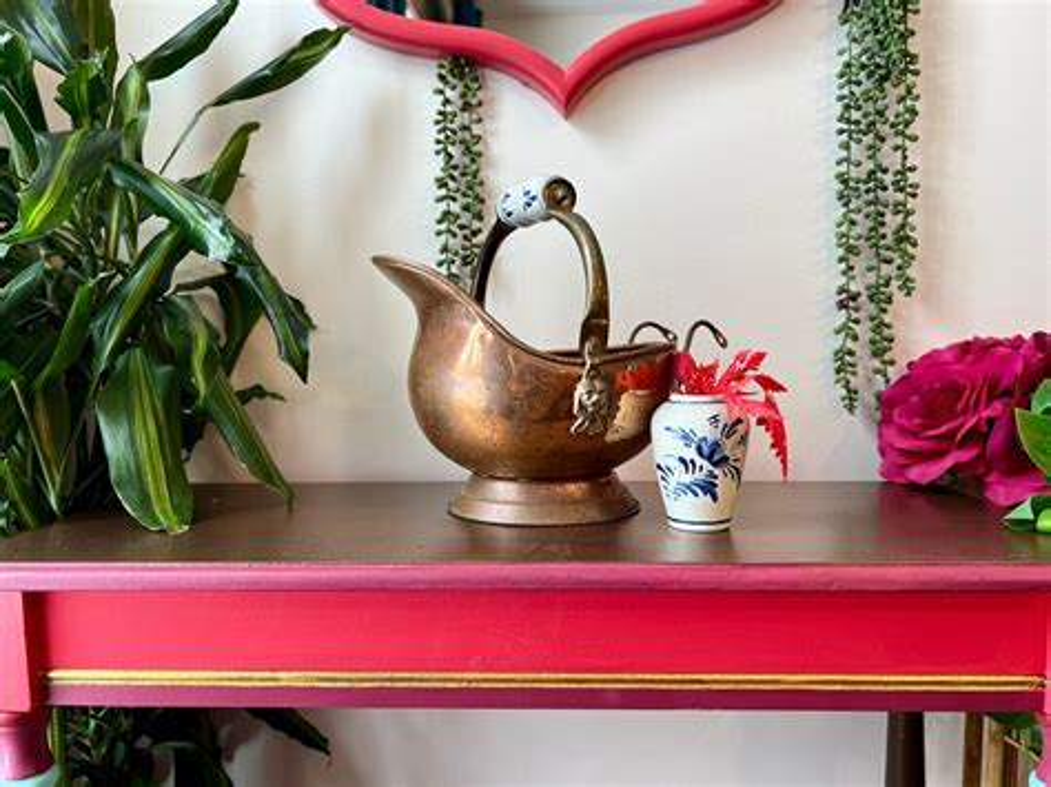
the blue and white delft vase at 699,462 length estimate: 10 centimetres
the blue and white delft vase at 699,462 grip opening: 7 centimetres
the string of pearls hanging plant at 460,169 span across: 4 centimetres
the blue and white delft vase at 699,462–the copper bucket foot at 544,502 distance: 13 centimetres
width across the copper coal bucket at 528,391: 26 centimetres
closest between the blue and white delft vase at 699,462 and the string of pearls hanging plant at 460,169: the blue and white delft vase
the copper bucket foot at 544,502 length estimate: 15 centimetres
